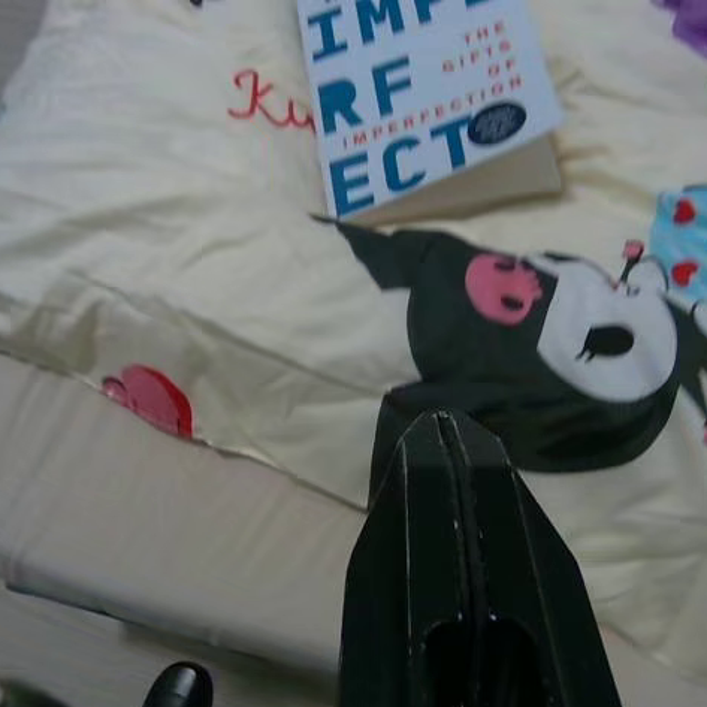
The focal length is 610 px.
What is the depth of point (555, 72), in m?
0.37
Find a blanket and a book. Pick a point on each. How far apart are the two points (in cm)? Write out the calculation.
Blanket: pixel (212, 286), depth ≈ 30.0 cm
Book: pixel (414, 96), depth ≈ 36.2 cm
Offset in the image plane ≈ 15.8 cm
Depth offset = 36.2 - 30.0 = 6.2 cm
Straight-line distance = √(offset in the image plane² + depth offset²) = √(15.8² + 6.2²) = 17.0 cm
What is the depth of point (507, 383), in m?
0.28
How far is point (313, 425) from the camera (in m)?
0.31
